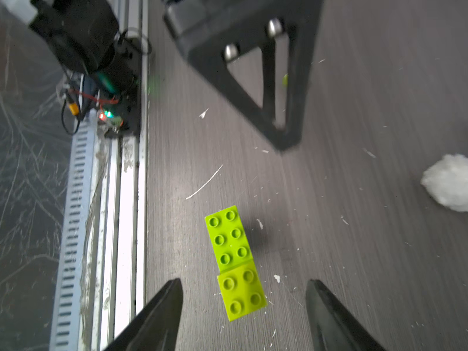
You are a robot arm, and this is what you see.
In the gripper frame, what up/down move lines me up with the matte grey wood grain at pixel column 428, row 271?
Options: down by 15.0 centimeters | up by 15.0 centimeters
down by 15.0 centimeters
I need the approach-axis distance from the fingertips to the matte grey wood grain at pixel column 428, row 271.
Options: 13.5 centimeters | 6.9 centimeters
13.5 centimeters
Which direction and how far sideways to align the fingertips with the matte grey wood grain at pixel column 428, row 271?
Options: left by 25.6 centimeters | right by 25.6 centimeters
right by 25.6 centimeters
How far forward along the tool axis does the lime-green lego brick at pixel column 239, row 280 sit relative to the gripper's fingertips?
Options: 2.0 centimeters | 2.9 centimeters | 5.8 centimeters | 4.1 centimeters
4.1 centimeters
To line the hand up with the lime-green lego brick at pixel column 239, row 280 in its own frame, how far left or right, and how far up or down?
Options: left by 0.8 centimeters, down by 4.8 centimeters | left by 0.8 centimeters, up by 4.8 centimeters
left by 0.8 centimeters, down by 4.8 centimeters
